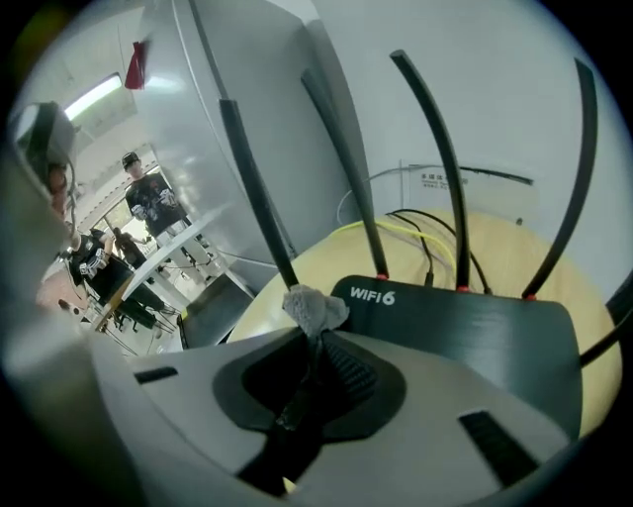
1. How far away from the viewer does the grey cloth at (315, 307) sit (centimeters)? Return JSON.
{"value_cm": 10.1}
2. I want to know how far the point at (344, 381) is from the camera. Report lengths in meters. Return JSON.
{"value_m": 0.073}
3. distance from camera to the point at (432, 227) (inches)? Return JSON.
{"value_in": 9.0}
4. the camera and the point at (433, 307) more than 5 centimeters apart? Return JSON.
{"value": true}
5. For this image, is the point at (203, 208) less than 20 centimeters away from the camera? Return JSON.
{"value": false}
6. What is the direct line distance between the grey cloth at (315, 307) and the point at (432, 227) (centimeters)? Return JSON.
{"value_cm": 26.1}
